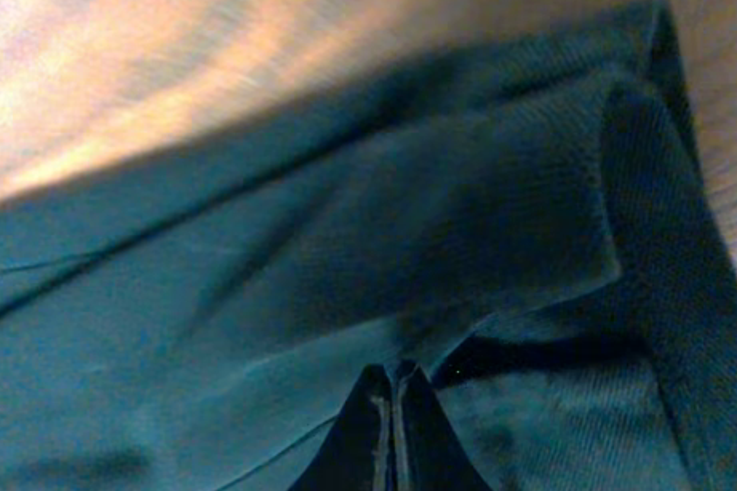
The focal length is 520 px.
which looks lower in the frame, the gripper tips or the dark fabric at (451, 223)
the gripper tips
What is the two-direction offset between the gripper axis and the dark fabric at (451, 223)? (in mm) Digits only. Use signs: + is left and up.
-12, 25
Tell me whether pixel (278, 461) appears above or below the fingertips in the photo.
below
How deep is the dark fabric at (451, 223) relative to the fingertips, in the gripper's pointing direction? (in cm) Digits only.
2.4
